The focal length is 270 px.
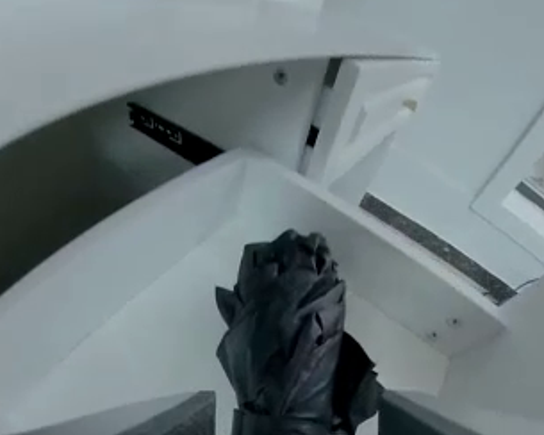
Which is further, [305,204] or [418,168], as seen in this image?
[418,168]

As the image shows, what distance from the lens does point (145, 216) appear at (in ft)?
0.679

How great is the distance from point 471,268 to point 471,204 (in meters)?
0.341

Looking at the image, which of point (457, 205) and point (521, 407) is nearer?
point (521, 407)

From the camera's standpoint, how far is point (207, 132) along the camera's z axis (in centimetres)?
32.4

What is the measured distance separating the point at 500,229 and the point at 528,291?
1068 mm

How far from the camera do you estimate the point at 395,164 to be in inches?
42.84

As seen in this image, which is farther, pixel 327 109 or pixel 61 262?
pixel 327 109

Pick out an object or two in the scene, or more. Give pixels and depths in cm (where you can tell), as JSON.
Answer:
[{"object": "open drawer", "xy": [113, 336], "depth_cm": 19.6}, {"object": "strap", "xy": [277, 430]}]

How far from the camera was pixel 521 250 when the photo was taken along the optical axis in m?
0.888

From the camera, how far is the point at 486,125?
80.4cm

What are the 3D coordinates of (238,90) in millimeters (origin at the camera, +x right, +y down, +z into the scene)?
(-36, -132, 273)

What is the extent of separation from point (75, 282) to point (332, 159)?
0.830 feet

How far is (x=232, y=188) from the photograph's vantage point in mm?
281

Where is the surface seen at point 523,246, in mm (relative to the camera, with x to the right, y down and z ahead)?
(1086, 83, 878)

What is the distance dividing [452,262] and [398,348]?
116.7 centimetres

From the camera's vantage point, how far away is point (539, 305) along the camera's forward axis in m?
0.144

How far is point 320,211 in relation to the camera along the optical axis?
0.818 feet
